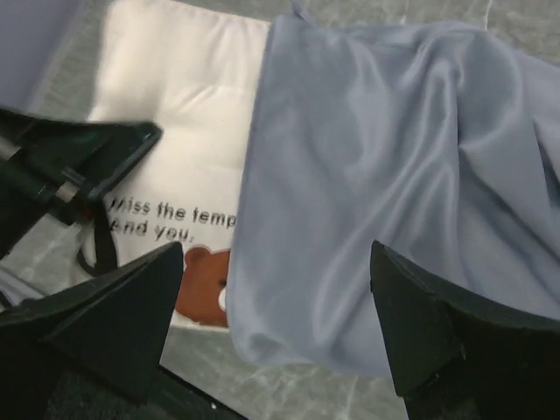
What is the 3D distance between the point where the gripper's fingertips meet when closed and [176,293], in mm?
44

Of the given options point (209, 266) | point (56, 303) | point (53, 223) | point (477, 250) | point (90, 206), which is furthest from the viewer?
point (53, 223)

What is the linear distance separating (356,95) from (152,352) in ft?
0.867

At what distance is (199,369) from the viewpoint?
1.395 feet

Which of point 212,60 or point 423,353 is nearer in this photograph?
point 423,353

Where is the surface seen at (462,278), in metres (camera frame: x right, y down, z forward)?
(0.154, 0.062, 0.300)

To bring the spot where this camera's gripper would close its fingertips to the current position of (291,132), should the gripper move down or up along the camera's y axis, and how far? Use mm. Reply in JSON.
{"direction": "up", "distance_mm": 82}

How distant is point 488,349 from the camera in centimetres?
6.0

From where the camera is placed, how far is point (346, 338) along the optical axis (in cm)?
30.2

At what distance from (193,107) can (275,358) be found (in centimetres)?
22.9

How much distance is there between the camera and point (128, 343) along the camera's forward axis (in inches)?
3.90

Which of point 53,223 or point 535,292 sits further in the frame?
point 53,223

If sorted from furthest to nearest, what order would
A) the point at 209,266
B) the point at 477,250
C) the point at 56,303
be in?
the point at 477,250, the point at 209,266, the point at 56,303

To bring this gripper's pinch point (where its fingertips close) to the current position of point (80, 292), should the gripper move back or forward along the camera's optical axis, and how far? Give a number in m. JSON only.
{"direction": "back", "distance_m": 0.060}

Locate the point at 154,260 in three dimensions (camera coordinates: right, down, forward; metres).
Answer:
(-0.046, 0.018, 0.118)

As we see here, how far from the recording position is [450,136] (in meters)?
0.301

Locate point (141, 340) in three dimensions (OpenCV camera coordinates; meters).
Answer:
(-0.046, 0.042, 0.108)

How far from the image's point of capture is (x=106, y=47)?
274 millimetres

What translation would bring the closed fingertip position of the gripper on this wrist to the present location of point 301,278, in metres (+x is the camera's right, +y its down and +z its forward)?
(0.018, 0.042, 0.145)

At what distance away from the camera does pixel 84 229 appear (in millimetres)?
257

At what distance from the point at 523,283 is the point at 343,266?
17.4 cm

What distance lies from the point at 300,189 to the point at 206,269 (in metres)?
0.102

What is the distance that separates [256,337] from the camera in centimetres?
28.5

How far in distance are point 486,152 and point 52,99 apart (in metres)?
0.582

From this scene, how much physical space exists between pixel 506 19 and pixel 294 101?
31.4 centimetres

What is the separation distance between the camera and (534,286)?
12.51 inches

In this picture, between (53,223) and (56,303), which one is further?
(53,223)
